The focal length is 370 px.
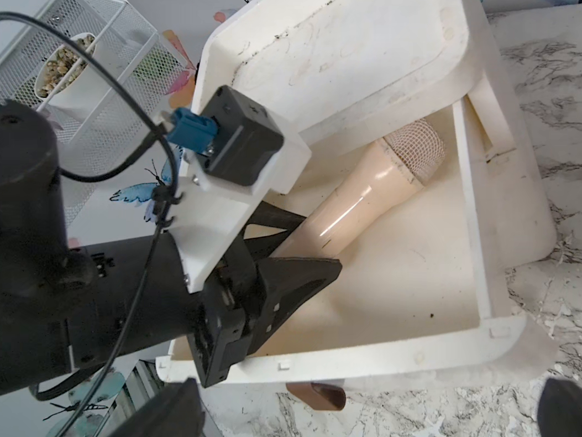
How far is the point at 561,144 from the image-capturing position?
37.0cm

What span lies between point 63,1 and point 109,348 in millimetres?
510

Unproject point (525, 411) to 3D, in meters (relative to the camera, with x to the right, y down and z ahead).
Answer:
(0.206, 0.158, 0.302)

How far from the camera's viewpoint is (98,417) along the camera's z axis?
2.413 ft

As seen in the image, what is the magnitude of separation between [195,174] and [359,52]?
0.571 ft

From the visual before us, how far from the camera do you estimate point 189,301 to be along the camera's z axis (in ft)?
0.652

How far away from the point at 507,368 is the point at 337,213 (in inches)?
5.23

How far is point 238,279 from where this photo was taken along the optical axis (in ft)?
0.662

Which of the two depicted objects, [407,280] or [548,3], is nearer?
[407,280]

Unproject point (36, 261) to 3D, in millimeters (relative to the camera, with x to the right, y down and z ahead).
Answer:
(-79, 12, 137)

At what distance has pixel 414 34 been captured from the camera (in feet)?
0.780

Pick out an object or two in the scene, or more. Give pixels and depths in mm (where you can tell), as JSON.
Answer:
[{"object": "thin black cable", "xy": [11, 15]}, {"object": "white bracket", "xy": [215, 214], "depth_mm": 181}, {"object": "blue plug", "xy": [189, 135], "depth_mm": 157}]

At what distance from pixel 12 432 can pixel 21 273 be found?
2.260ft

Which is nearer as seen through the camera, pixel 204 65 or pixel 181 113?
pixel 181 113

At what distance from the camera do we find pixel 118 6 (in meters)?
0.462

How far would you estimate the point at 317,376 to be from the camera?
7.99 inches

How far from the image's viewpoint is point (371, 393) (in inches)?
16.22

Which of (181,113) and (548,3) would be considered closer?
(181,113)
